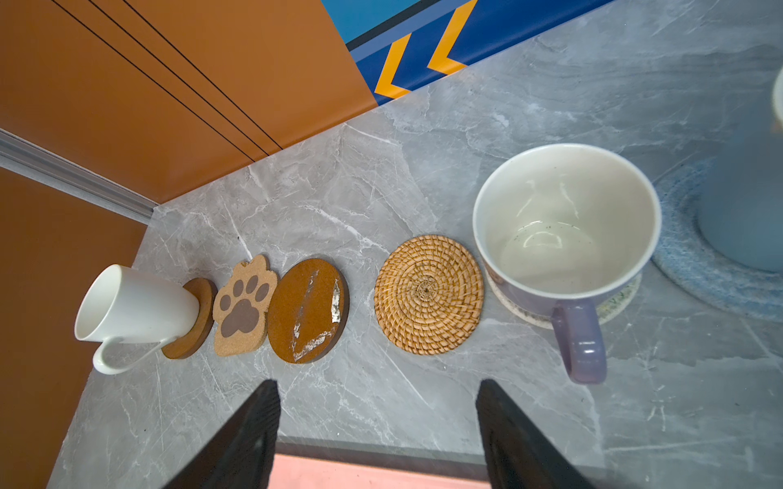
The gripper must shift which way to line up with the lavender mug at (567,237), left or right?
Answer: I'd say right.
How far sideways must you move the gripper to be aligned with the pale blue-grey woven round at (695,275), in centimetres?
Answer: 20.7 cm right, more or less.
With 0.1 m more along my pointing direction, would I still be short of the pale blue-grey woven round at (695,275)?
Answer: no
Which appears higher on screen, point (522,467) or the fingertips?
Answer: The fingertips are higher in the image.
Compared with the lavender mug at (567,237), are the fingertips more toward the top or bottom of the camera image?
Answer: The fingertips are nearer the bottom of the camera image than the lavender mug at (567,237).
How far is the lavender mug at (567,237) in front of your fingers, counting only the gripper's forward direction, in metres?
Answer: The lavender mug at (567,237) is 0.132 m ahead.
